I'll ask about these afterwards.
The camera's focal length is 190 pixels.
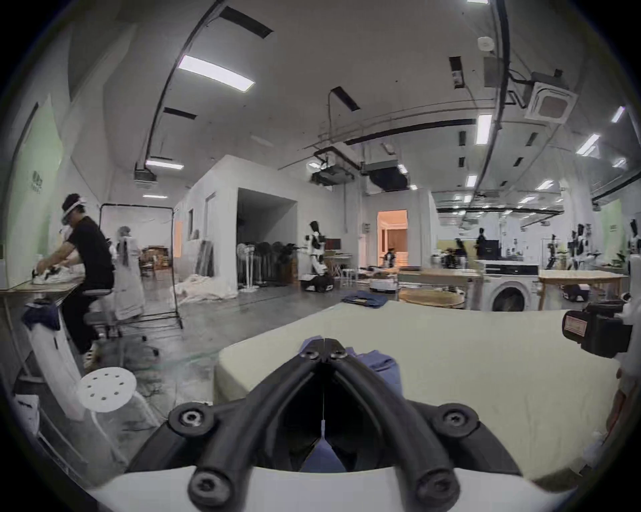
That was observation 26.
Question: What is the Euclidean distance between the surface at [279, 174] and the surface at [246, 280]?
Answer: 9.5 feet

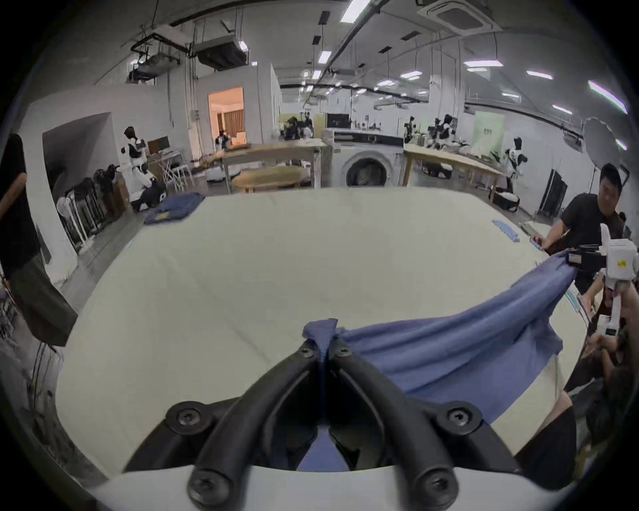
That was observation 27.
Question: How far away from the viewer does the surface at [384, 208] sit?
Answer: 2.4 feet

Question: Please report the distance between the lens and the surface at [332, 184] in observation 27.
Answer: 4.6 feet

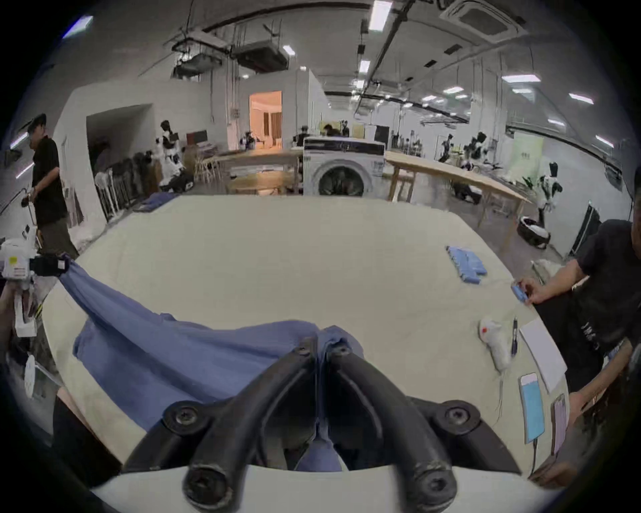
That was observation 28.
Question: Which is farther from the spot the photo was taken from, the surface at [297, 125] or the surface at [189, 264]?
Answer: The surface at [297, 125]

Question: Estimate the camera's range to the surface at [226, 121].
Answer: 14.1 feet

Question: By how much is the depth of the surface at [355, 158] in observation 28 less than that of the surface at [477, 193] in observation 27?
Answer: 6.2 feet

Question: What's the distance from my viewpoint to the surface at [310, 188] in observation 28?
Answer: 4.6 feet

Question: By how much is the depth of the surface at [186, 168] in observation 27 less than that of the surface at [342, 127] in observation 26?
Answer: 8.8 feet

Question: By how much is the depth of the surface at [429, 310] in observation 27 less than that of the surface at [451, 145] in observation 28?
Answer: 13.4 feet

